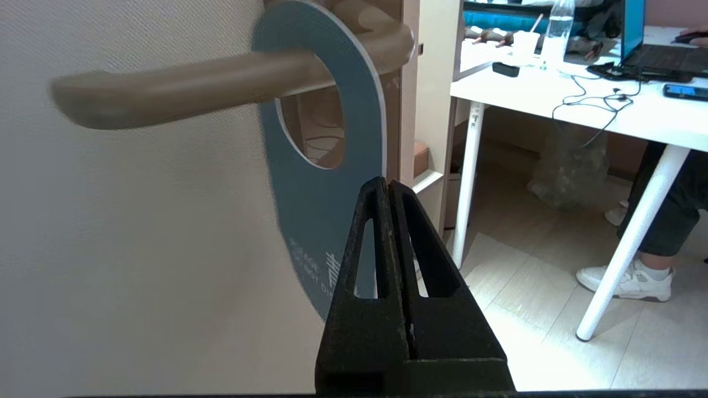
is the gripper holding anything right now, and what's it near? it doesn't seem to be holding anything, but its closed tips are right by the blue-grey hanging tag.
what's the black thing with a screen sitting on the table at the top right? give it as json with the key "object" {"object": "laptop"}
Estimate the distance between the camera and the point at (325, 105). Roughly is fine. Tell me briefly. I'd say 206 mm.
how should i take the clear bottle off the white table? grip it gently around the middle, keep it upright
